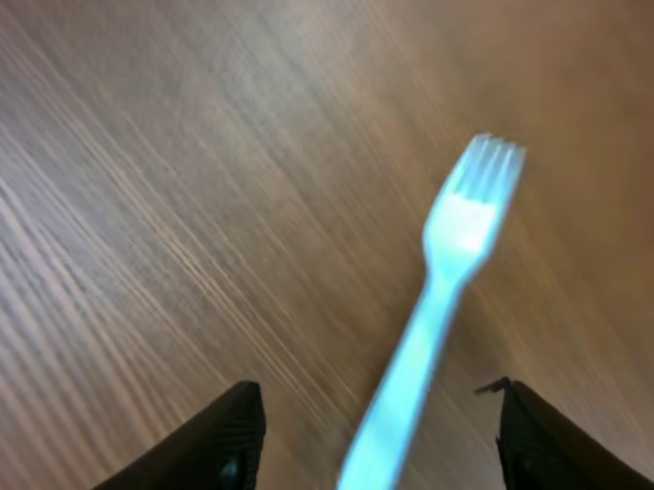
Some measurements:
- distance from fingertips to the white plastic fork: 4.1 inches
